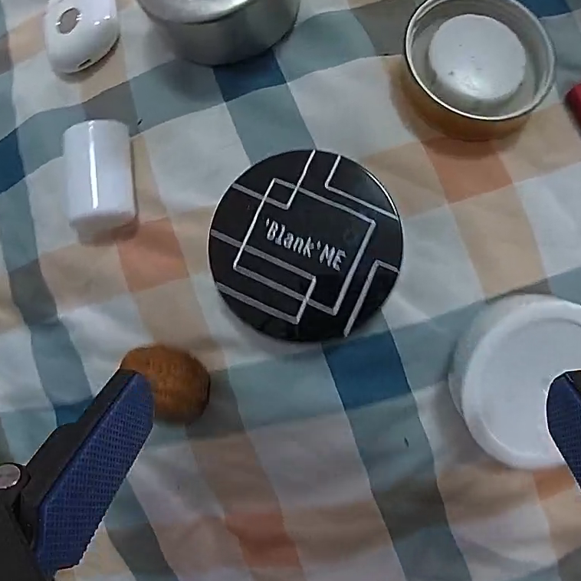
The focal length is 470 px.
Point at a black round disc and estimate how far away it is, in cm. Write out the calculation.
Location: (307, 246)
Opposite edges: (208, 246), (403, 246)
Span in the image = 403 - 208 = 195 px
Actual span ≈ 7.8 cm
Depth = focal length · actual span / span in the image = 470 · 7.8 / 195 = 18.8 cm
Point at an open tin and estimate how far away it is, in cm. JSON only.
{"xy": [475, 63], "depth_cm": 18.9}
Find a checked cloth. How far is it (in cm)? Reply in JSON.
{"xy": [353, 523], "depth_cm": 19.3}
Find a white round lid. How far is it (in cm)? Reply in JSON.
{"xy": [536, 378], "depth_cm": 16.6}
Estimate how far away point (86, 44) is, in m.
0.205
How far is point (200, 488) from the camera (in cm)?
19.8
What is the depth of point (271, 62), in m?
0.211
